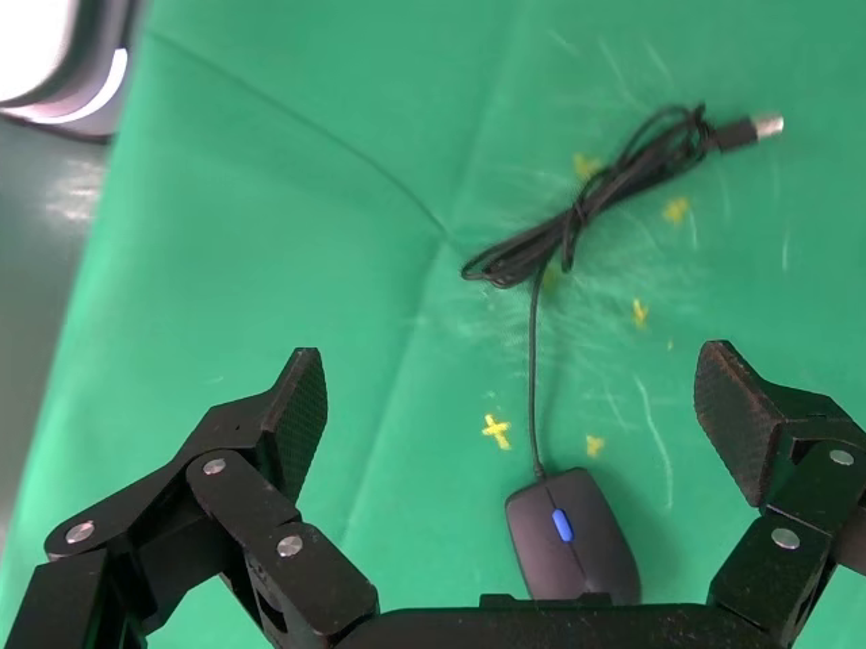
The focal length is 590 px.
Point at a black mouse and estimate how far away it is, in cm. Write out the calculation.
Pixel: (574, 553)
Opposite edges: (519, 564), (619, 531)
Apparent size = √((619 - 519)² + (564 - 531)²) = 105 px
True size ≈ 5.6 cm
Depth = focal length × true size / apparent size = 590 × 5.6 / 105 = 31.5 cm
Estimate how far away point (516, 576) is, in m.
0.323
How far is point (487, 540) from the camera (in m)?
0.315
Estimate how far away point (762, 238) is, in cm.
31.4
